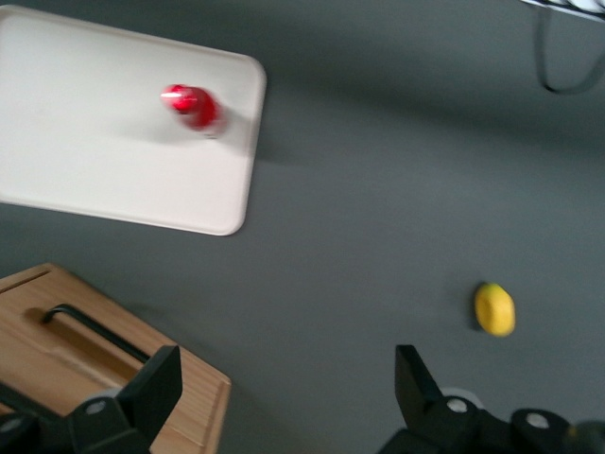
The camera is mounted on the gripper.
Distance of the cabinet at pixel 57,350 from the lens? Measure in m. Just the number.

0.423

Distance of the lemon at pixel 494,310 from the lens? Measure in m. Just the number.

0.573

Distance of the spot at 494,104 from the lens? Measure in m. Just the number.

0.570

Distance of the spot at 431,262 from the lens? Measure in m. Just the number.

0.603

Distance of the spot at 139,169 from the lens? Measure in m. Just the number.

0.539

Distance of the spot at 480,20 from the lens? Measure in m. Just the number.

0.548

